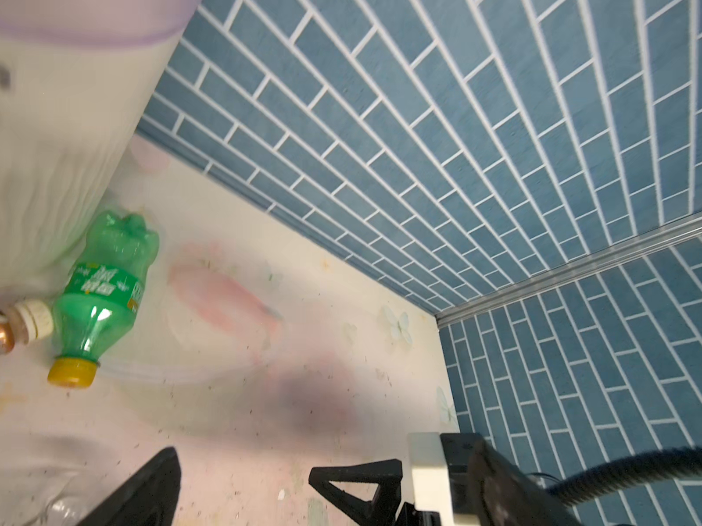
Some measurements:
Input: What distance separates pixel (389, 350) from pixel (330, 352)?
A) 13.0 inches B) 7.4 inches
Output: B)
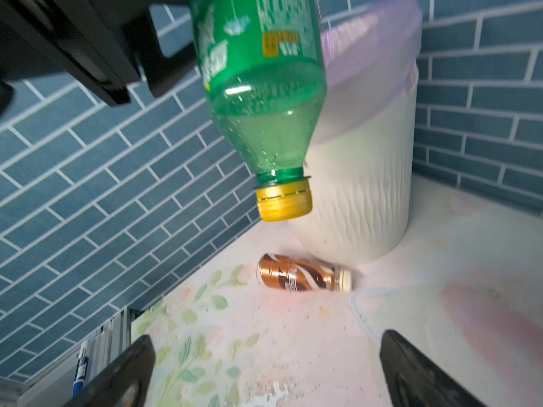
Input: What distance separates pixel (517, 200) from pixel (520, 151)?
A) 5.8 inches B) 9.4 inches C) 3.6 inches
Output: C)
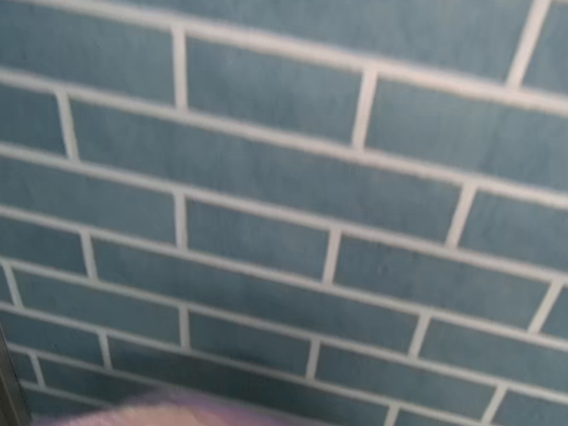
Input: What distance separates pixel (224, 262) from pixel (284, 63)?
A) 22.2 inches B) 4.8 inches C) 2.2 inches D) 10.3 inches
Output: B)
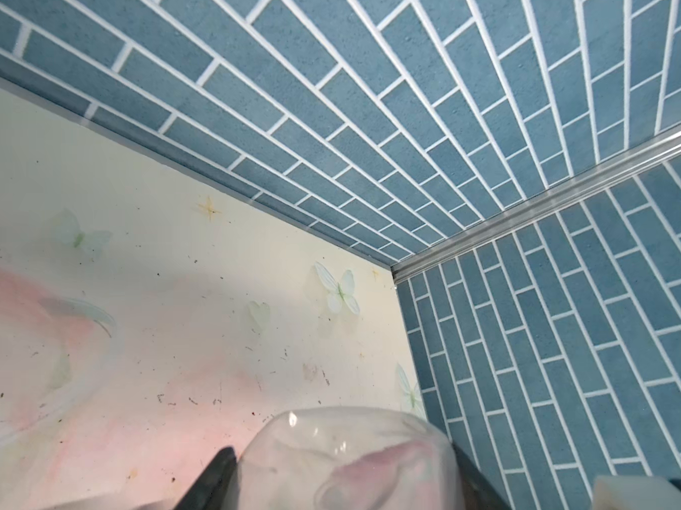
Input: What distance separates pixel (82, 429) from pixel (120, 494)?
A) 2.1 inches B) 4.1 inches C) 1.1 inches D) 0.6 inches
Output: A)
